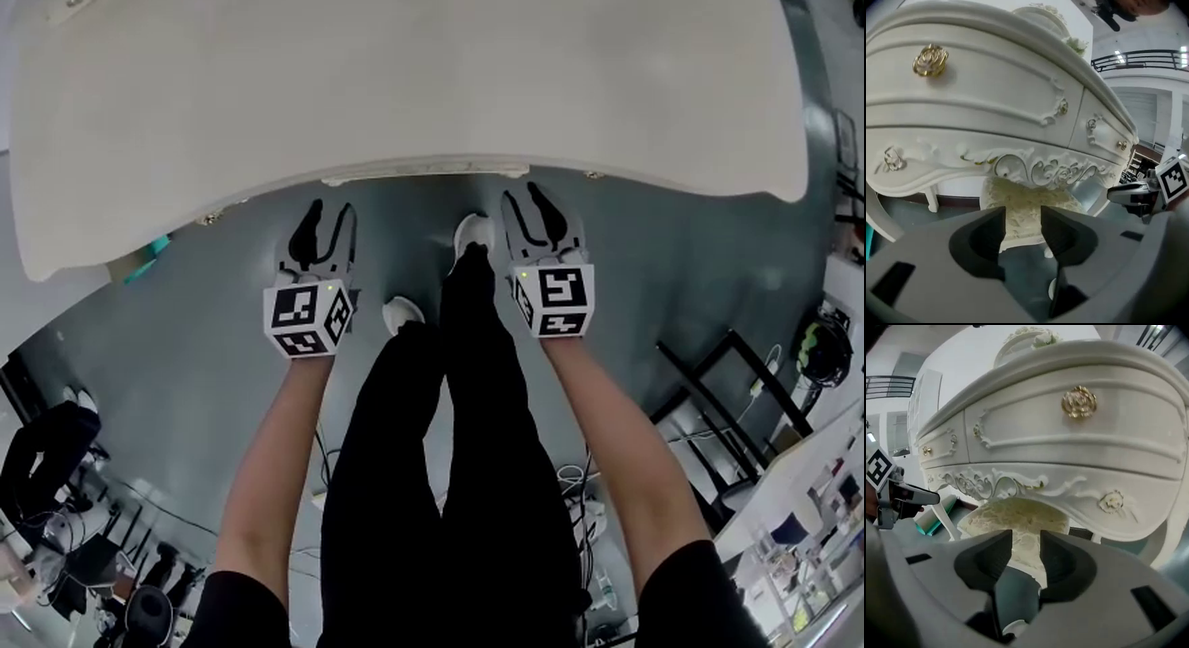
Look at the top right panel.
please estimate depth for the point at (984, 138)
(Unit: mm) 94
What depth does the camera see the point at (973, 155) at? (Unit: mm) 93
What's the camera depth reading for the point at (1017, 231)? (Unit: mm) 174
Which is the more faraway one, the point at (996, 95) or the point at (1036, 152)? point at (1036, 152)
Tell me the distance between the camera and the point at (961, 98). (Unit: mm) 69
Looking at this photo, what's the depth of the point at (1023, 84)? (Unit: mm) 89
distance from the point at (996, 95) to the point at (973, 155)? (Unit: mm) 67
